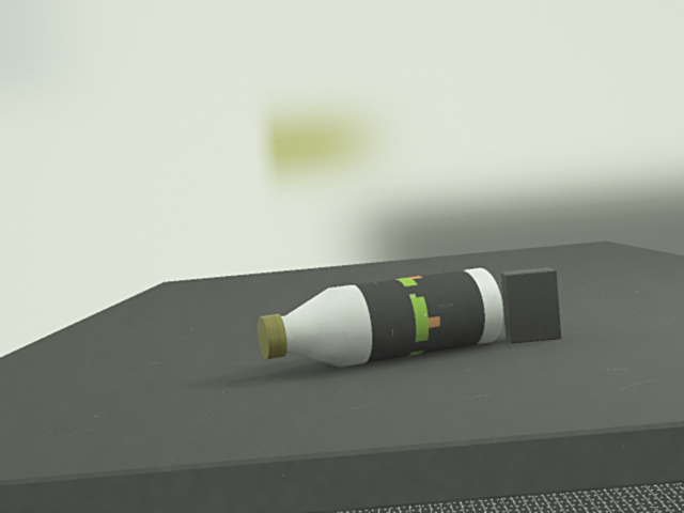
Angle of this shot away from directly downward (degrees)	86
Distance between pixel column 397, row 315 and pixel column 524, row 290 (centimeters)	10
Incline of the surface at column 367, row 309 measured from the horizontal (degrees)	61
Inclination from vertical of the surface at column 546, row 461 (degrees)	0
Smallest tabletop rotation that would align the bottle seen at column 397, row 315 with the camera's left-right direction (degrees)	19
